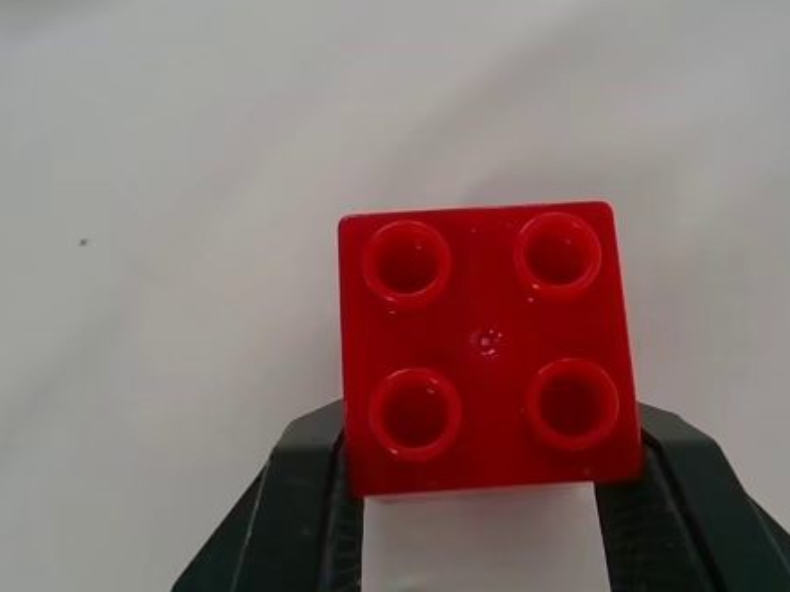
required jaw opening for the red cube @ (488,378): 33 millimetres
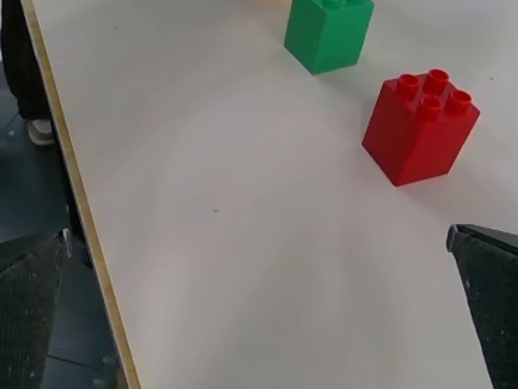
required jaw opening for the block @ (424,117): 41 millimetres
